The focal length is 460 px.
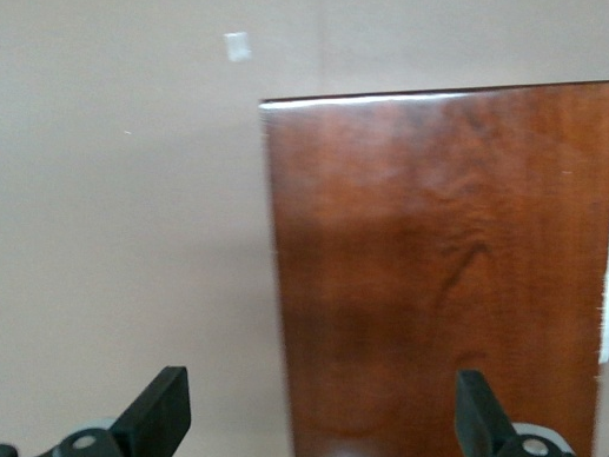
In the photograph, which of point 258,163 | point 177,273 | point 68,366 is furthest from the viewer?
point 68,366

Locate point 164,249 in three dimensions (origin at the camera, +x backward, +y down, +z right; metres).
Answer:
(-0.584, 0.026, -0.176)

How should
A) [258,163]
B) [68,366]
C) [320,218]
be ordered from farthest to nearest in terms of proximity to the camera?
[68,366] → [258,163] → [320,218]

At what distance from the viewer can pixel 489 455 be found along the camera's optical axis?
4.44 inches

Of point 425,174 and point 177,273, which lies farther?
point 177,273

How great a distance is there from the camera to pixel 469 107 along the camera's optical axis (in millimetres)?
318

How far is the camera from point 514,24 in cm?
49.3

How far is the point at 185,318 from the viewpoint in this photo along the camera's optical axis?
1.975ft

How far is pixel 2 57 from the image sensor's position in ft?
1.807

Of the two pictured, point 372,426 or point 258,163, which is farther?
point 258,163

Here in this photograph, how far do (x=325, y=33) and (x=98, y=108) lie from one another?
0.282 meters

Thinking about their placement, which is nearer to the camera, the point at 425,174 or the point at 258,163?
the point at 425,174

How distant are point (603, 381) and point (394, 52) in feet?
1.621

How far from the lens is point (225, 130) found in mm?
546

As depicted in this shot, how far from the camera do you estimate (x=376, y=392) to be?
14.59 inches

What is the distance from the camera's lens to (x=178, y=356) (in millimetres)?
615

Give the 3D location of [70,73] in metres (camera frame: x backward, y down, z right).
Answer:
(-0.548, -0.182, -0.274)

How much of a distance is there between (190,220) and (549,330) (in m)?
0.413

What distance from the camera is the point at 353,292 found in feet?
1.160

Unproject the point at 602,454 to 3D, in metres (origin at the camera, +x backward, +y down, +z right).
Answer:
(-0.589, 0.305, 0.403)

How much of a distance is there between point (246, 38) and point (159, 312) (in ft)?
1.173

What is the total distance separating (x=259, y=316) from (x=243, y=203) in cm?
14.8

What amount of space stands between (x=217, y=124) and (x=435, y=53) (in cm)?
26.3
